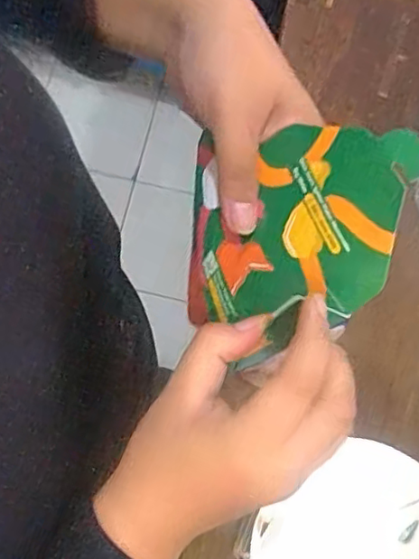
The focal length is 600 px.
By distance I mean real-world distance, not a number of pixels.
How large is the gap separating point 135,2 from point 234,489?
0.792 ft

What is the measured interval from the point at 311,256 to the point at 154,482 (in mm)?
128

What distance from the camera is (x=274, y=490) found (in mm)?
254

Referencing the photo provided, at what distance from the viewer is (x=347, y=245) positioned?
0.899 ft

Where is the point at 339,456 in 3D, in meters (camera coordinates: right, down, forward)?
(0.092, 0.124, 0.404)

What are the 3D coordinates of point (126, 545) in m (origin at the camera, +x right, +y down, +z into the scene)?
(-0.039, 0.126, 0.268)

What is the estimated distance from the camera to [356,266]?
272 millimetres

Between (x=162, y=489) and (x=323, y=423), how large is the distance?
0.261 feet

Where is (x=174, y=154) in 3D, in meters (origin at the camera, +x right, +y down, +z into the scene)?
(-0.083, -0.288, 1.484)

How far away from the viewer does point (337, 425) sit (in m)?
0.243

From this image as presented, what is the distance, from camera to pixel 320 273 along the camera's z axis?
0.281 m

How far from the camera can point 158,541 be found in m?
0.263

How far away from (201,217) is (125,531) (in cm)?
16.9

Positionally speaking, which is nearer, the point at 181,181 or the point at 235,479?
the point at 235,479

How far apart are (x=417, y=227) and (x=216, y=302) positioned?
432mm

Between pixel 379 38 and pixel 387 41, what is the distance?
1.1cm

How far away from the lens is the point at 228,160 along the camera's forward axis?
29.6 cm

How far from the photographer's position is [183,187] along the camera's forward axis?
1493 mm

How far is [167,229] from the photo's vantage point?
5.003ft
